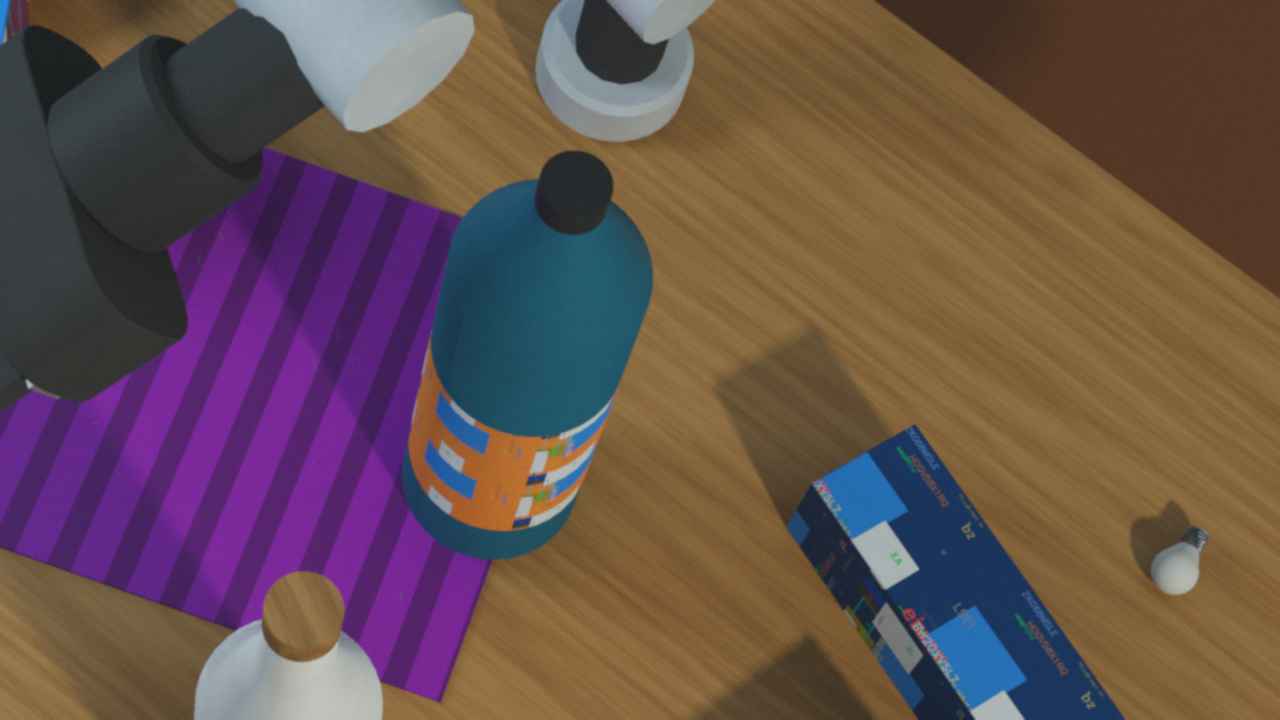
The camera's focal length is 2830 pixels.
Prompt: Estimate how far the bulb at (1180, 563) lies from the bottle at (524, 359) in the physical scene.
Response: roughly 0.42m

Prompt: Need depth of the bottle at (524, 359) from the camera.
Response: roughly 1.18m

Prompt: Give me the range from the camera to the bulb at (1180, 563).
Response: roughly 1.42m

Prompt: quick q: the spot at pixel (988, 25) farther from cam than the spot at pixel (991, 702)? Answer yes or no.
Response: yes

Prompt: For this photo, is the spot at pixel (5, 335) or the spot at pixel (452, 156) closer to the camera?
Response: the spot at pixel (5, 335)

